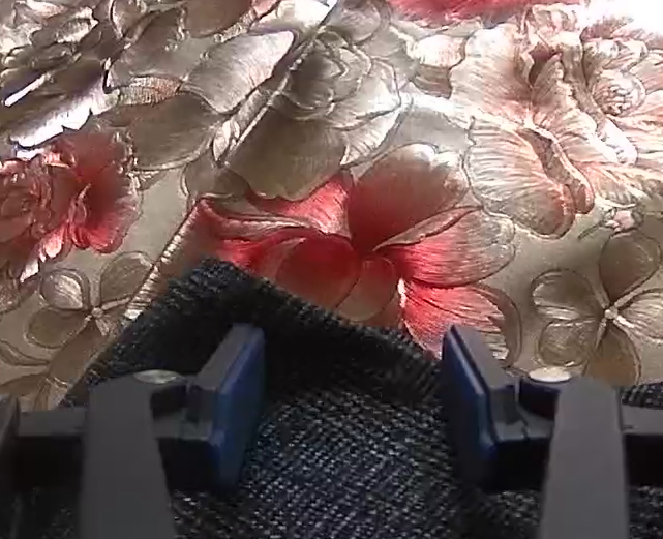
Camera-to-point [3, 450] range? Give it in cm. Answer: 7.6 centimeters
the depth at point [620, 260]? Give it in cm. Answer: 20.8 centimeters
Check if point [583, 470] is closer to camera than point [41, 296]. True or false? Answer: true
Looking at this photo, what's the depth of point [373, 26]? Give it in cm. Answer: 28.7 centimeters
Is it more than 3 centimeters from the camera to point [3, 455]? True or false? Answer: true
I want to know how far point [89, 447] is from the camera. Give it in cm. Answer: 8.0 centimeters
